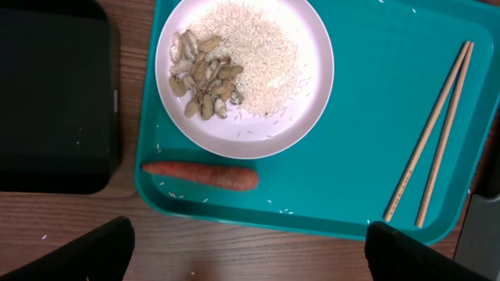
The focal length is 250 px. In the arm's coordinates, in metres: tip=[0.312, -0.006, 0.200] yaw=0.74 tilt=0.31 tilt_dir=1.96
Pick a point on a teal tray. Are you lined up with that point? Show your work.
Teal tray: at (329, 179)
Going straight down, the gripper lands at: (231, 142)
Gap right in the image ≈ 0.123 m
Gap up in the image ≈ -0.050 m
Image right, in the arm's axes = (cos(yaw), sin(yaw)) = (cos(0.74), sin(0.74)) = (0.738, 0.674)
Image up, in the arm's axes = (-sin(yaw), cos(yaw)) = (-0.674, 0.738)
Move = gap right × image right + gap up × image up = 0.123 × (0.738, 0.674) + (-0.050) × (-0.674, 0.738) = (0.124, 0.046) m
Goal = tip + move = (0.312, -0.006) + (0.124, 0.046) = (0.436, 0.040) m
Distance to move = √(0.124² + 0.046²) = 0.132 m
Lined up (within 0.02 m)? 0.132 ≥ 0.02, so no
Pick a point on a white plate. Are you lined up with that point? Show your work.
White plate: at (248, 137)
Going straight down, the gripper lands at: (231, 142)
Gap right in the image ≈ 0.021 m
Gap up in the image ≈ 0.005 m
Image right, in the arm's axes = (cos(yaw), sin(yaw)) = (cos(0.74), sin(0.74)) = (0.738, 0.674)
Image up, in the arm's axes = (-sin(yaw), cos(yaw)) = (-0.674, 0.738)
Move = gap right × image right + gap up × image up = 0.021 × (0.738, 0.674) + 0.005 × (-0.674, 0.738) = (0.012, 0.018) m
Goal = tip + move = (0.312, -0.006) + (0.012, 0.018) = (0.324, 0.012) m
Distance to move = √(0.012² + 0.018²) = 0.022 m
Lined up (within 0.02 m)? 0.022 ≥ 0.02, so no
